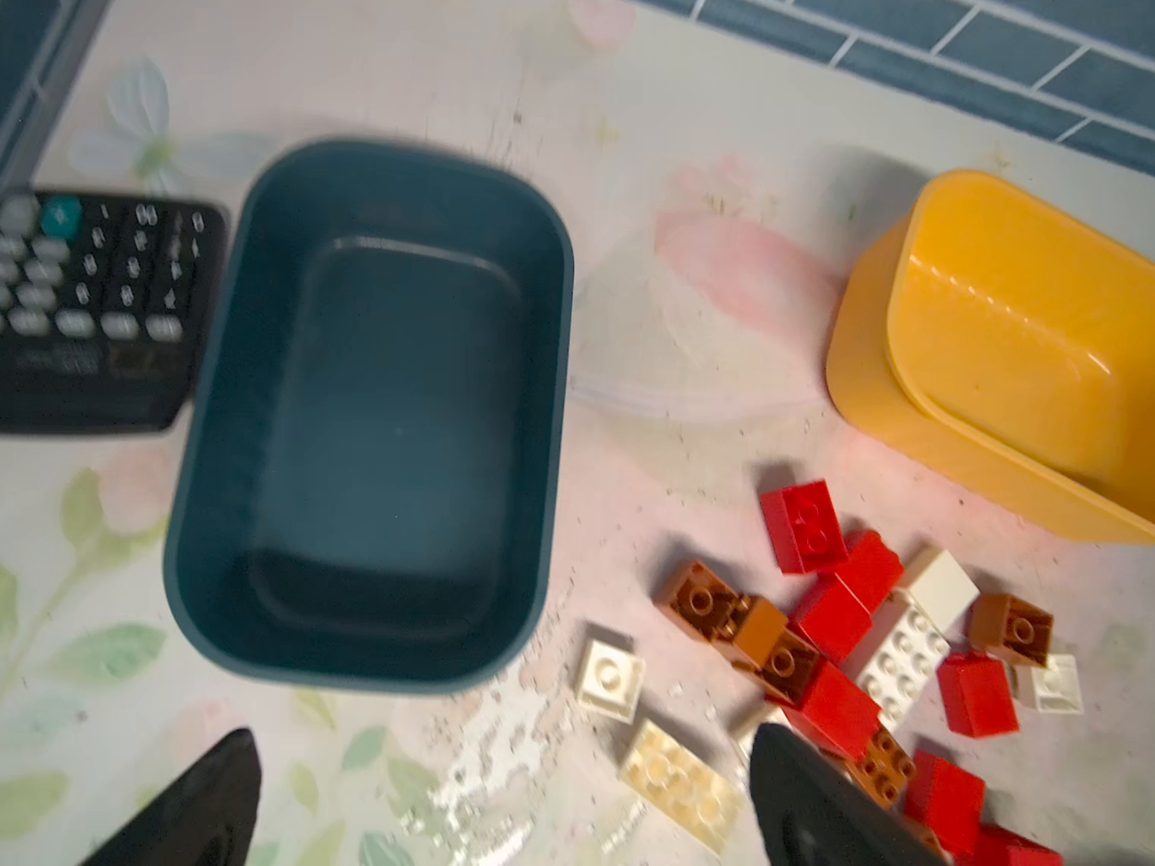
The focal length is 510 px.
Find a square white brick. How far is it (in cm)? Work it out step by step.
Position in the image: (609, 675)
Edges: (579, 670), (640, 691)
Apparent size = √((640 - 579)² + (691 - 670)²) = 65 px
Real size ≈ 3.7 cm
Distance = focal length × real size / apparent size = 510 × 3.7 / 65 = 29.0 cm
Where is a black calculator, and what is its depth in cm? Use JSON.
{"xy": [70, 354], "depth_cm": 25.8}
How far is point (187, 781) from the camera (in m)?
0.079
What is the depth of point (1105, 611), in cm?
34.3
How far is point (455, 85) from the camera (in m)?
0.356
